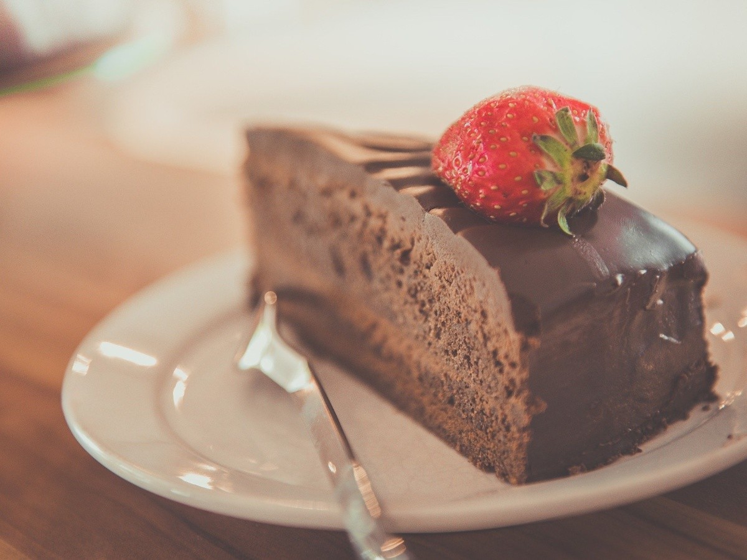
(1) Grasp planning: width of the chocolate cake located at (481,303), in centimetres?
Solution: 6.5
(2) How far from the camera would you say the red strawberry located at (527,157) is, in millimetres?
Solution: 211
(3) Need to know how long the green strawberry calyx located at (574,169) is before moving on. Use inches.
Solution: 1.0
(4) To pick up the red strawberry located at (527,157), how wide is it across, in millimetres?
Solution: 28
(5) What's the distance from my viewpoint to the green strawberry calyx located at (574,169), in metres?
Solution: 0.211
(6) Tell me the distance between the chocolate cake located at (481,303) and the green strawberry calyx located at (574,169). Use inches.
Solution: 1.4
